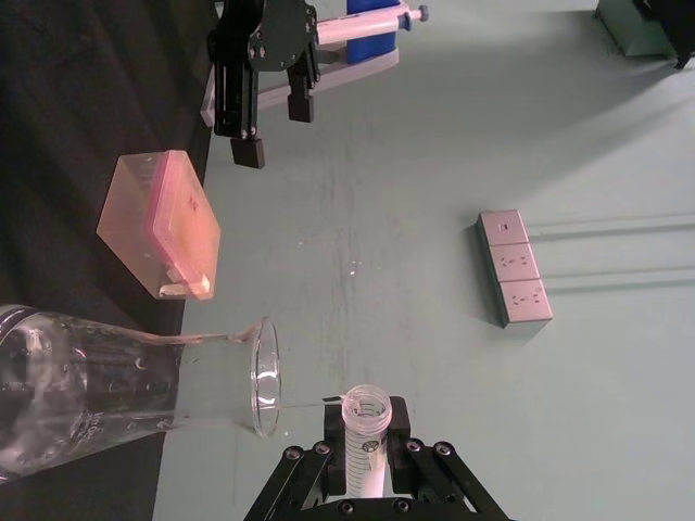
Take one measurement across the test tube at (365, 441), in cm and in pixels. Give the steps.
Real size ~ 1.4 cm
Edge pixels: (345, 441), (386, 441)
Size in the image = 386 - 345 = 41 px
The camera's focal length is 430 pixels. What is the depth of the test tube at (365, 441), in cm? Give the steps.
Depth = focal length * real size / size in the image = 430 * 1.4 / 41 = 14.7 cm
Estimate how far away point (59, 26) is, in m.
0.29
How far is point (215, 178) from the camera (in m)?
1.00
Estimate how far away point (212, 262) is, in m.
0.41
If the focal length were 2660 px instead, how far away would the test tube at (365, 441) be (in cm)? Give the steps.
Depth = focal length * real size / size in the image = 2660 * 1.4 / 41 = 90.8 cm
